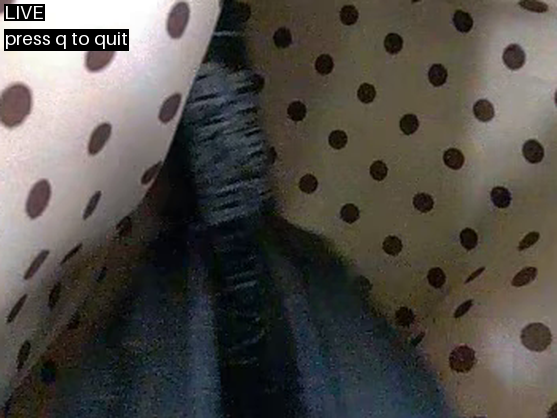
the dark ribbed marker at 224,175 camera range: 8.5 centimetres
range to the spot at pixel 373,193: 10.4 centimetres
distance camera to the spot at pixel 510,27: 9.1 centimetres
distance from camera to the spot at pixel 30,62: 5.6 centimetres
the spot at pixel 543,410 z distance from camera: 7.8 centimetres
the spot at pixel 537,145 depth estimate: 9.3 centimetres
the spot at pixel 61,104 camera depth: 5.9 centimetres
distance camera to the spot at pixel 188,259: 7.9 centimetres
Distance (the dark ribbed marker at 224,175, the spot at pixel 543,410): 4.8 centimetres
